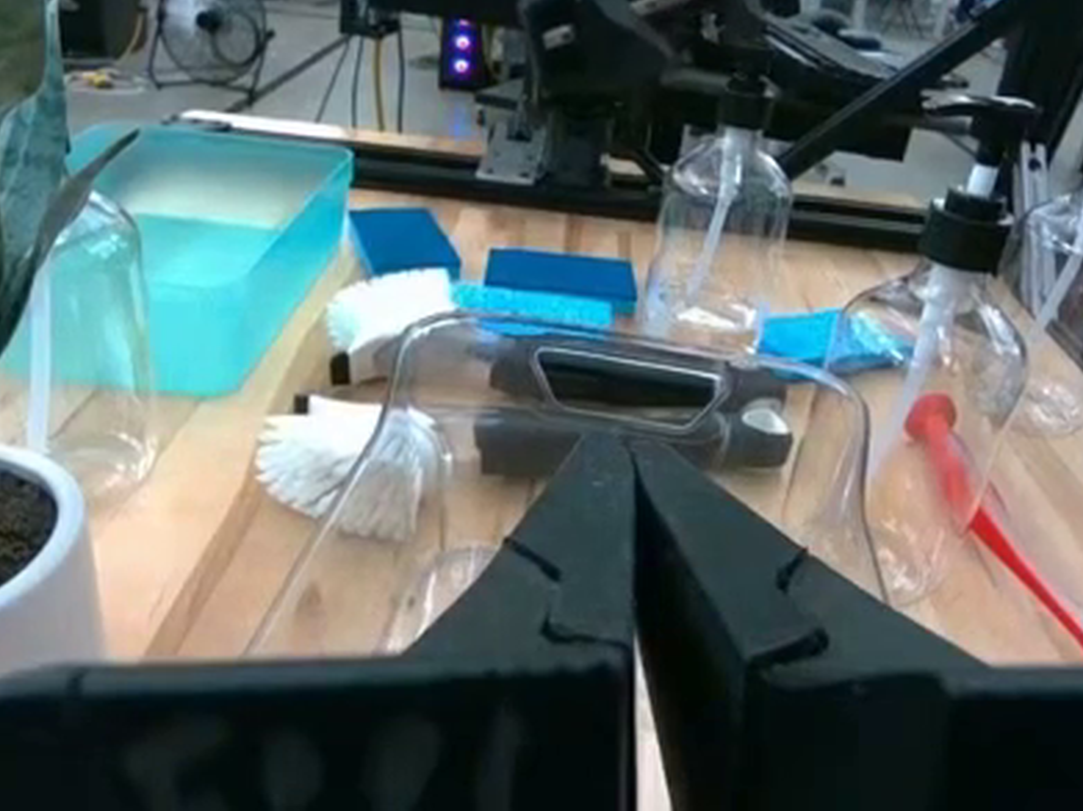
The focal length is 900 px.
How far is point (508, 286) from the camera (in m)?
0.622
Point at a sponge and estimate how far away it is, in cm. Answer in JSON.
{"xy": [397, 233], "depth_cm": 65.2}
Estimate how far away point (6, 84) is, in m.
0.180
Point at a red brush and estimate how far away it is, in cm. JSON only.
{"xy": [932, 411], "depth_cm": 35.5}
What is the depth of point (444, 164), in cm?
81.8
